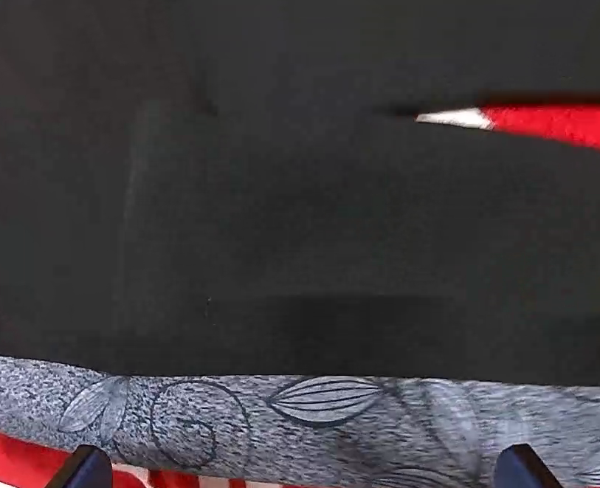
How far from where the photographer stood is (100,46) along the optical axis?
0.25m

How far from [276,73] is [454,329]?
0.15 meters

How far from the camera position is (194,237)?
21.0 cm

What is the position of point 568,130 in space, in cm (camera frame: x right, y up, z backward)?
(13.2, 6.2, -19.5)

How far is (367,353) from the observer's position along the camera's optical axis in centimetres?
18.9

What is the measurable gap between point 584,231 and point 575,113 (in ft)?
0.21

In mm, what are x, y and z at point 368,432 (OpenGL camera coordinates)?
(30, -82, -185)

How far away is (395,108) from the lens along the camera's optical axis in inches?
8.18

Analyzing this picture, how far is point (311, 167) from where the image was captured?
20.7 cm

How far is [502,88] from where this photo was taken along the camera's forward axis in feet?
0.66

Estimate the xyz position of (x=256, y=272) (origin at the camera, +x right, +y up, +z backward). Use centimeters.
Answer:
(-1.9, -1.3, -20.2)

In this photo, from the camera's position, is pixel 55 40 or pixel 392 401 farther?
pixel 55 40

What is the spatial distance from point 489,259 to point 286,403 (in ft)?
0.36

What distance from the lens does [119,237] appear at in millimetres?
215

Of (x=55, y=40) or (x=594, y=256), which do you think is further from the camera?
(x=55, y=40)

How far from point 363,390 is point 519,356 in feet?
0.23

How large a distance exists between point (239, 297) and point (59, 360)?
10.5 centimetres

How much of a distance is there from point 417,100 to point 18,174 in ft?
0.73

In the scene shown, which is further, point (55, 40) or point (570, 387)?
point (55, 40)

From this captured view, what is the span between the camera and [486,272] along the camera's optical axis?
185 millimetres

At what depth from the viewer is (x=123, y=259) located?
213 millimetres
